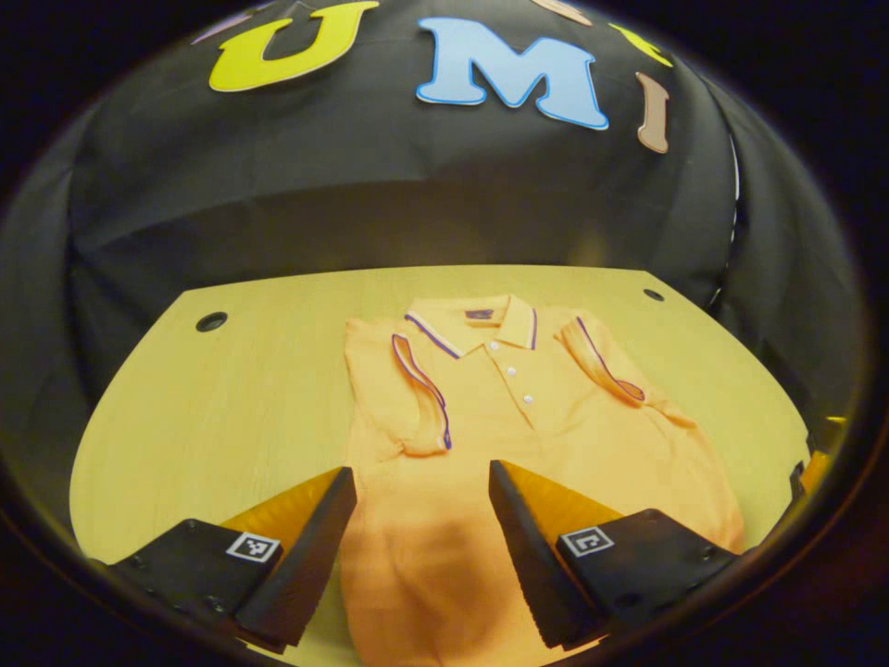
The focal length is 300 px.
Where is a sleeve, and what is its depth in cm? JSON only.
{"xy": [401, 422], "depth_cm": 25.2}
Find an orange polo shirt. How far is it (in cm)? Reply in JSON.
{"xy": [491, 378], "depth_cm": 31.2}
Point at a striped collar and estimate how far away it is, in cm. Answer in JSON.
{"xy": [462, 322], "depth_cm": 38.5}
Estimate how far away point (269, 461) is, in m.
0.219
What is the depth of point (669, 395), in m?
0.279
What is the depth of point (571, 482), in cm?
20.0
